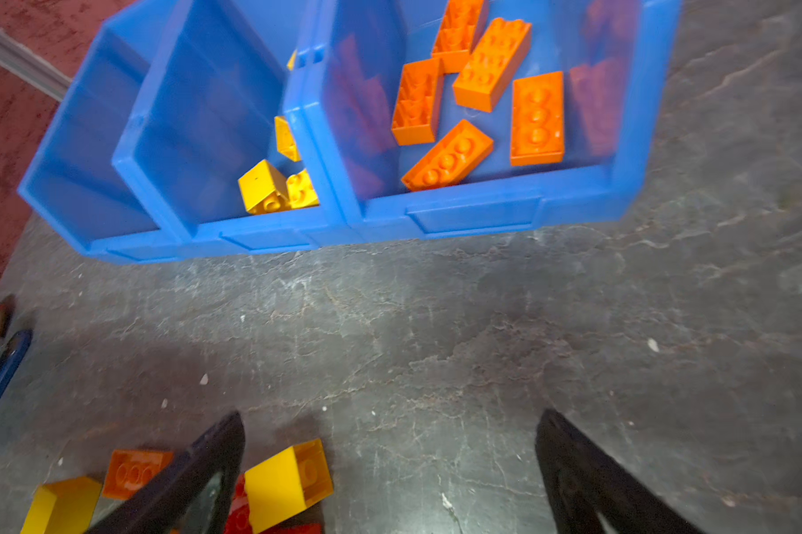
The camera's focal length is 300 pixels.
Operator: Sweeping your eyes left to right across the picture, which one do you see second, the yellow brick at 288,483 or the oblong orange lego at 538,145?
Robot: the oblong orange lego
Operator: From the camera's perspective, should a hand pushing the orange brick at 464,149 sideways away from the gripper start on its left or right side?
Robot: left
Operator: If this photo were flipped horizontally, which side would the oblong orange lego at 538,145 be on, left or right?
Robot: left
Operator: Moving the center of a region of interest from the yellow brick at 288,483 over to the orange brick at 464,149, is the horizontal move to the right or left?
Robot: right
